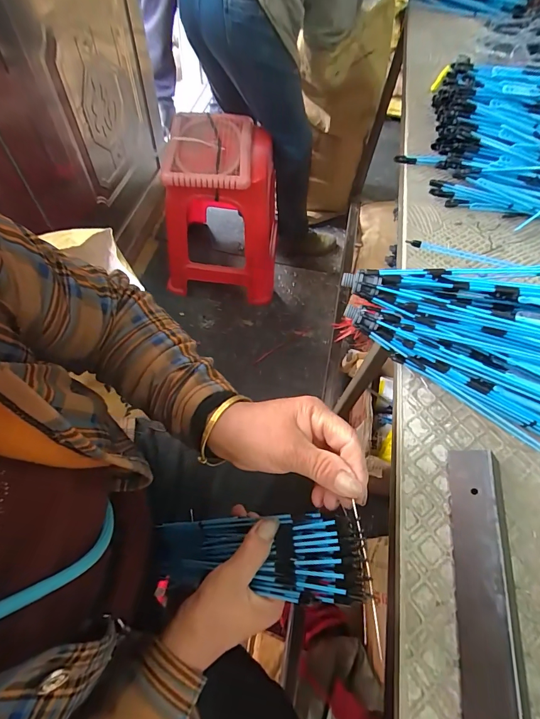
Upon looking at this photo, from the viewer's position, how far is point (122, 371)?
0.34m

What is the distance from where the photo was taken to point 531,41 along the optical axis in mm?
774

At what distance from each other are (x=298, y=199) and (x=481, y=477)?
122.4cm

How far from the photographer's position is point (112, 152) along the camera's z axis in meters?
1.18

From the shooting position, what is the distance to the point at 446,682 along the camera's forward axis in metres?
0.26

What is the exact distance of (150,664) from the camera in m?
0.26

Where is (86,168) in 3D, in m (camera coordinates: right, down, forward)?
(-0.556, -0.579, 1.100)

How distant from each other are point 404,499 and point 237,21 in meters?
1.04

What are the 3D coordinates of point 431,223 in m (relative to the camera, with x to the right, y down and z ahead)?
(0.225, -0.189, 0.504)

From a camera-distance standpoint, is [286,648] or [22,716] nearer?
[22,716]

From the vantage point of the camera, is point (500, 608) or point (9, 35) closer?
point (500, 608)

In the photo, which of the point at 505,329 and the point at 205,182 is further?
the point at 205,182

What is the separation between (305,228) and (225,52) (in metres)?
0.64

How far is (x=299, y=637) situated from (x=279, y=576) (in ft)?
2.46

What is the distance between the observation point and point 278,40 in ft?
2.89

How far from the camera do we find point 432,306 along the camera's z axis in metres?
0.34

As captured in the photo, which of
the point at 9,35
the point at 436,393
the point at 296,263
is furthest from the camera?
the point at 296,263

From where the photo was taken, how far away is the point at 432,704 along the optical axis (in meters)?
0.25

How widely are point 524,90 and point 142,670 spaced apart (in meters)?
0.79

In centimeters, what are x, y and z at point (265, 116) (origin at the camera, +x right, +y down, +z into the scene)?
(-1.3, -67.9, 101.3)

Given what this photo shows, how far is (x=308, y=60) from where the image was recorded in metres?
1.06

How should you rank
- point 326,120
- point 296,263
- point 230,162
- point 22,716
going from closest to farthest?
point 22,716 < point 230,162 < point 326,120 < point 296,263

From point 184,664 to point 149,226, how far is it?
150.8 centimetres
